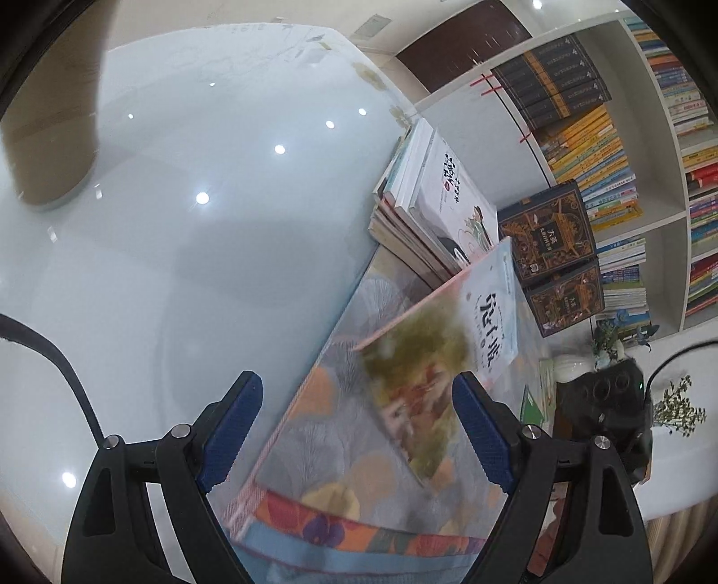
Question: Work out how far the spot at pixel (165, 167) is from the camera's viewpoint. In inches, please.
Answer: Roughly 5.3 inches from the viewpoint.

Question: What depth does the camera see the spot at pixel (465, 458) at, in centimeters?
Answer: The camera is 26.0 centimeters from the spot at pixel (465, 458).

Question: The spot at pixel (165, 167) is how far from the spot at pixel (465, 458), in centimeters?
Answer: Straight line: 38.7 centimeters.

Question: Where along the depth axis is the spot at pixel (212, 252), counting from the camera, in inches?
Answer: 5.9 inches from the camera.

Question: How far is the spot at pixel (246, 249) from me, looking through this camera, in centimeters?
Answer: Its depth is about 16.6 centimeters.

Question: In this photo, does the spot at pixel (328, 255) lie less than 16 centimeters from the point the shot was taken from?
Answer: No

